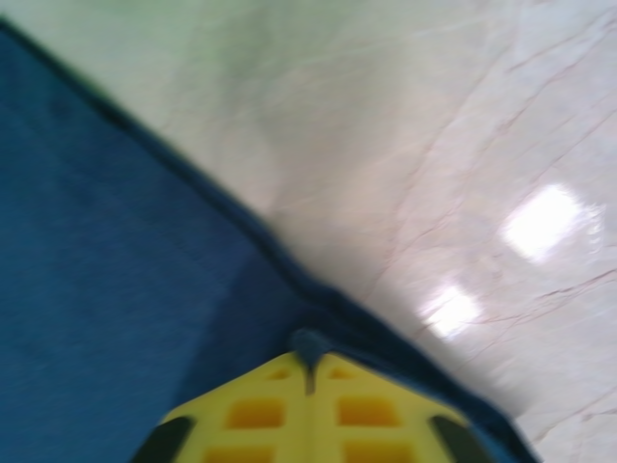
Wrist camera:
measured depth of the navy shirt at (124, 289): 0.139 metres
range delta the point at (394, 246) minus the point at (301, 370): 0.043 metres
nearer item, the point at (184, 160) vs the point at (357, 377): The point at (357, 377)
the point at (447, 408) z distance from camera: 0.065 metres
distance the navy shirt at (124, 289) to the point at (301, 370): 0.088 metres
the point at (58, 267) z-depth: 0.139 metres
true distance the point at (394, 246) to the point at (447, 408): 0.065 metres
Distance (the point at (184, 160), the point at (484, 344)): 0.121 metres
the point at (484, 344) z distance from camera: 0.133 metres
